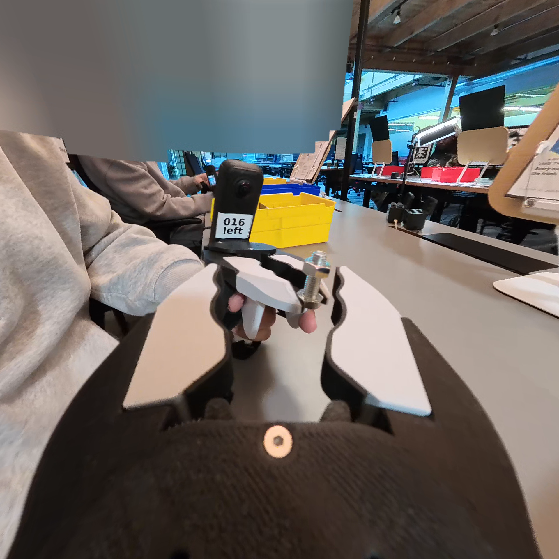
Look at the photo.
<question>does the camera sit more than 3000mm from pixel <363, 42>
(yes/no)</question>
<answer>no</answer>
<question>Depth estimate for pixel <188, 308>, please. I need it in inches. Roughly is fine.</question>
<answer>4in</answer>
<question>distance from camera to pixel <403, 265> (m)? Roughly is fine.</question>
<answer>0.48m</answer>
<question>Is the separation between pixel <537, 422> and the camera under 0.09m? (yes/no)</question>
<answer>no</answer>
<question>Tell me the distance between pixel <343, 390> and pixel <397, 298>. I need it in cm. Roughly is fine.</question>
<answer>35cm</answer>
